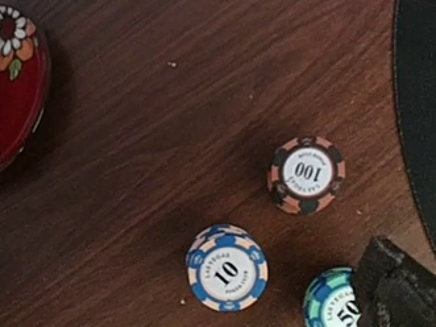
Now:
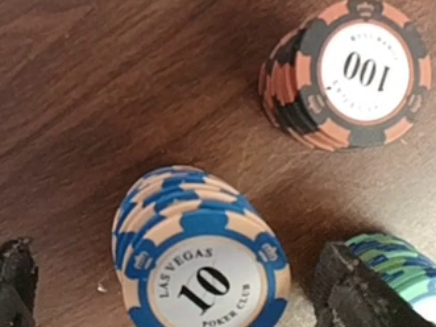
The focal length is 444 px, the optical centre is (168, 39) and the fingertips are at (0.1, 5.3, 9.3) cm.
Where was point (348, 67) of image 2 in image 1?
[297, 170]
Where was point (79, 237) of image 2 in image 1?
[172, 272]
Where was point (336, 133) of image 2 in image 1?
[292, 202]
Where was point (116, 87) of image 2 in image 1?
[193, 189]
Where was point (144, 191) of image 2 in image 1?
[202, 233]
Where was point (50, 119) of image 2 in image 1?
[157, 207]
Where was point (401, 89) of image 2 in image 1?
[327, 178]
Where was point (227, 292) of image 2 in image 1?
[236, 274]
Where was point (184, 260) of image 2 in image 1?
[216, 258]
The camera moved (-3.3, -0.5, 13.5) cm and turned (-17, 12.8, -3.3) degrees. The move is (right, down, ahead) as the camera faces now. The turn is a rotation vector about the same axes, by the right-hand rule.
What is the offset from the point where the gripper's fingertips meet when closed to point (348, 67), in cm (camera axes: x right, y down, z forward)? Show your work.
In image 1: (297, 170)
Lens distortion: noticeable, but triangulation still works here
Corrected for the turn = (297, 170) rotated by (17, -12.8, 3.3) degrees = (187, 36)
Disparity in x = 187 - 348 = -161 px
Pixels from centre = 187 - 168 = 19 px
Depth = (focal length × move right - pixels from centre × move ahead) / disparity = (444 × (-3.3) - 19 × 13.5) / (-161) = (-1465.2 - 256.5) / (-161) = -1721.7 / (-161) = 10.7 cm
Right of the camera ≈ 4.6 cm
Down from the camera ≈ 0.7 cm
Offset = (right, down, depth) - fingertips = (4.6, 0.7, 10.7) - (0.1, 5.3, 9.3) = (4.5, -4.6, 1.4) cm
Between the fingers? no
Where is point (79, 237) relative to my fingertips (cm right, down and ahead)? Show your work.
In image 1: (172, 272)
Lens distortion: too large to triangulate
Depth by eye ≈ 14.4 cm
Right of the camera ≈ -3.1 cm
Down from the camera ≈ 7.0 cm
Offset = (right, down, depth) - fingertips = (-3.1, 7.0, 14.4) - (0.1, 5.3, 9.3) = (-3.2, 1.7, 5.1) cm
Between the fingers? no
